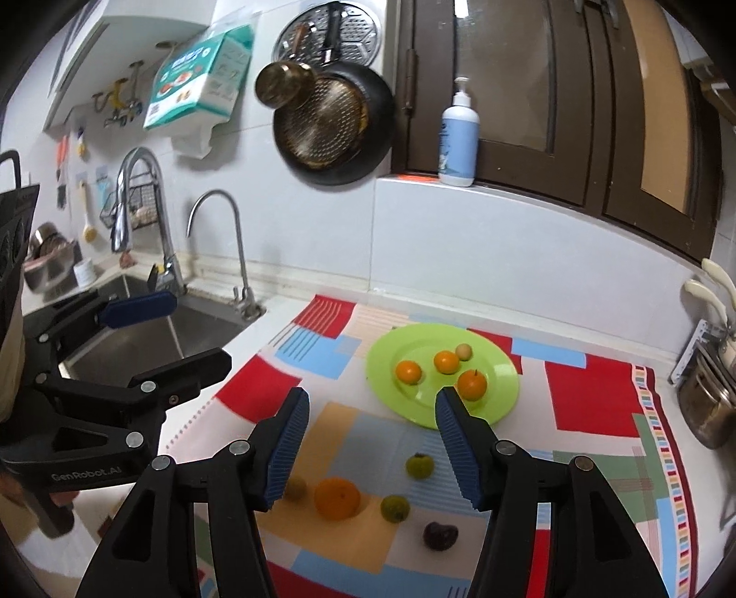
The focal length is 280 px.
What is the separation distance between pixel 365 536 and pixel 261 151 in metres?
0.615

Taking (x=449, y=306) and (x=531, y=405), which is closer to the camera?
(x=531, y=405)

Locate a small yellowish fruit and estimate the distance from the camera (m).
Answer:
(295, 488), 0.219 m

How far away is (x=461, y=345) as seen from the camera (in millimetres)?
415

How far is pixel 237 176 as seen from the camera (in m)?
0.496

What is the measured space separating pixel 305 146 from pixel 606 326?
0.618m

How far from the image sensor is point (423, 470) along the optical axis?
0.246 metres

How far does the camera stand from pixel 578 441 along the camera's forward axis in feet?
0.911

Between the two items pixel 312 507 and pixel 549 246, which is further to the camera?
pixel 549 246

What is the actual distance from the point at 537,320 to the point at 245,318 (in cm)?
55.2

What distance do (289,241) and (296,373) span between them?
28.2cm

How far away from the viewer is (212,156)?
0.488 meters

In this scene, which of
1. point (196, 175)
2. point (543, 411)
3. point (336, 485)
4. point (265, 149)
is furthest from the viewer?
point (196, 175)

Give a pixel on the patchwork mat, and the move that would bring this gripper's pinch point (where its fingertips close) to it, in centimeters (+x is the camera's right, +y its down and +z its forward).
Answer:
[594,396], offset (36.0, 9.3, 21.5)

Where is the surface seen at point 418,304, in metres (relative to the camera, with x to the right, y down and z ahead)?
(0.081, -0.022, 0.494)

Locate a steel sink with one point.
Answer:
(152, 336)

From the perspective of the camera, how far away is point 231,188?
0.516 m

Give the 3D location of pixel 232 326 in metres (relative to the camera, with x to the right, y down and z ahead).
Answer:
(-0.271, 0.020, 0.505)

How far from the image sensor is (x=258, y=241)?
56.1 cm

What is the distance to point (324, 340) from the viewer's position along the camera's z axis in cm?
45.6

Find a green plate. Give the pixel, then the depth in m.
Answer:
(502, 368), 0.384 m

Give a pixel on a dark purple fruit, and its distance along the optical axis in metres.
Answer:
(440, 535), 0.182 metres
